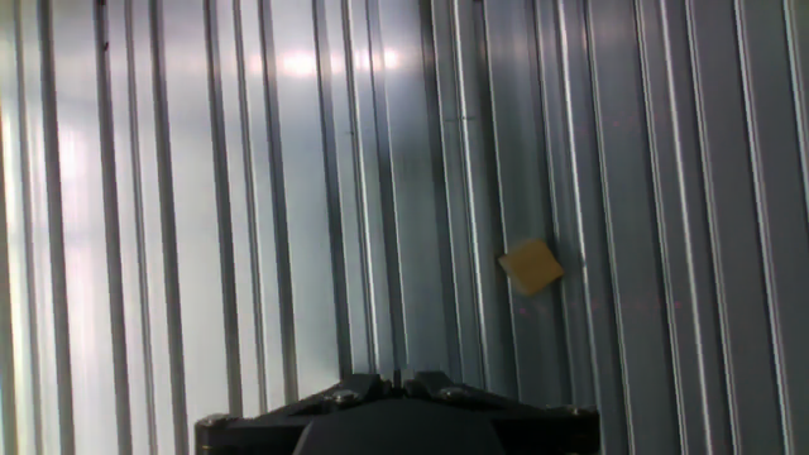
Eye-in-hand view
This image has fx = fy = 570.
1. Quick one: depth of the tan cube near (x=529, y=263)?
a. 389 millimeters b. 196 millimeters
a. 389 millimeters
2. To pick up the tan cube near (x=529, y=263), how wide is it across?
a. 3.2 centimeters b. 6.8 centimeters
a. 3.2 centimeters
